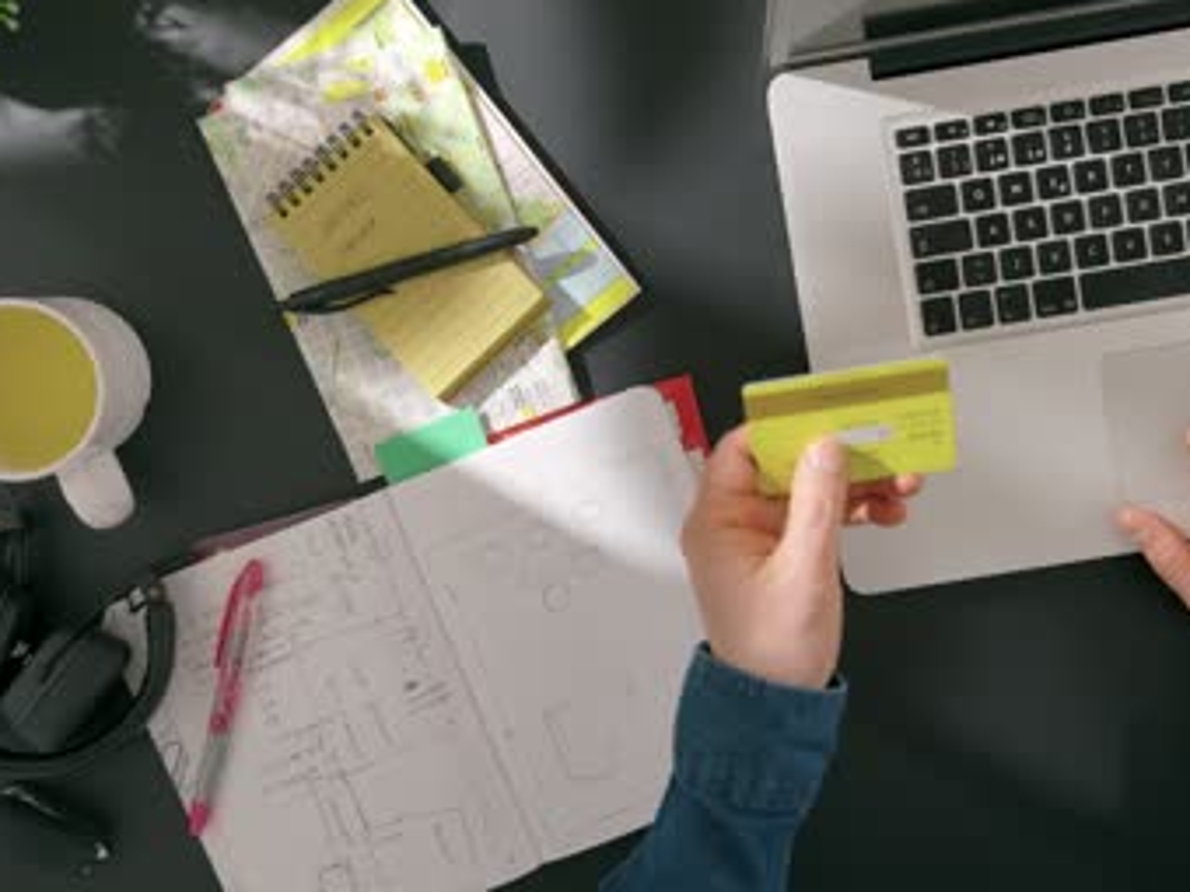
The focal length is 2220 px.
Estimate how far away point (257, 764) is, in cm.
114.3
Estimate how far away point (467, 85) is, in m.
1.123
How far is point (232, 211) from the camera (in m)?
1.143
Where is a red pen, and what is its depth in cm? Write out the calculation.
Location: (225, 687)
Edge pixels: (197, 834), (253, 561)
Span in the image = sqrt((253 - 197)^2 + (834 - 561)^2) = 279 px
Actual span ≈ 14.3 cm
Distance from the camera = focal length * actual span / span in the image = 2220 * 14.3 / 279 = 113.8 cm
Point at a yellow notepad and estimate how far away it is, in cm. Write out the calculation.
Location: (397, 225)
Edge pixels: (313, 155), (495, 351)
Span in the image = sqrt((495 - 313)^2 + (351 - 155)^2) = 267 px
Actual span ≈ 13.5 cm
Distance from the camera = focal length * actual span / span in the image = 2220 * 13.5 / 267 = 112.2 cm
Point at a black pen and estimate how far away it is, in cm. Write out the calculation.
Location: (400, 274)
Edge pixels: (285, 309), (533, 229)
Span in the image = sqrt((533 - 285)^2 + (309 - 229)^2) = 261 px
Actual span ≈ 13.1 cm
Distance from the camera = focal length * actual span / span in the image = 2220 * 13.1 / 261 = 111.4 cm
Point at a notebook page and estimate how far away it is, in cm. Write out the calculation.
Location: (568, 606)
Edge pixels: (551, 425), (589, 844)
Span in the image = sqrt((589 - 551)^2 + (844 - 425)^2) = 421 px
Actual span ≈ 21.3 cm
Distance from the camera = focal length * actual span / span in the image = 2220 * 21.3 / 421 = 112.3 cm
